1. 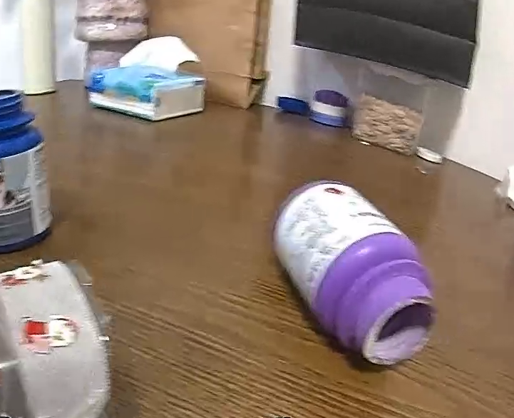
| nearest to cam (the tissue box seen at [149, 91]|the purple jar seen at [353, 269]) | purple jar |
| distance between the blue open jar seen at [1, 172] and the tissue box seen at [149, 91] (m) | 0.34 |
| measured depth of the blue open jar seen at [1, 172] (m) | 0.22 |
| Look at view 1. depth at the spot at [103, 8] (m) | 0.66 |
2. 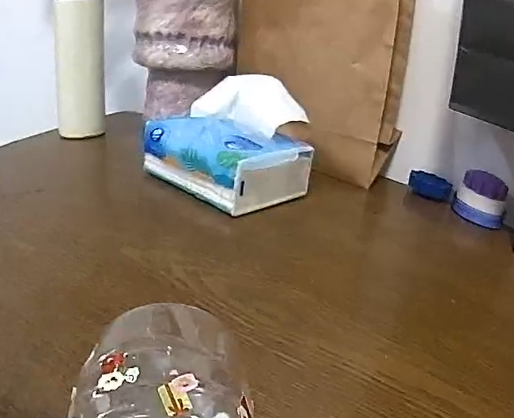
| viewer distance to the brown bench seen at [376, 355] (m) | 0.27 |
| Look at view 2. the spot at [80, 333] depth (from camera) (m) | 0.25 |
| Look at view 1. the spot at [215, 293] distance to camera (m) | 0.24 |
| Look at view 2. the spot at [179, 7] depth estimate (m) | 0.54 |
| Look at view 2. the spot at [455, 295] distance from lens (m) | 0.35 |
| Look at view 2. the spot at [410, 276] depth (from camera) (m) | 0.36 |
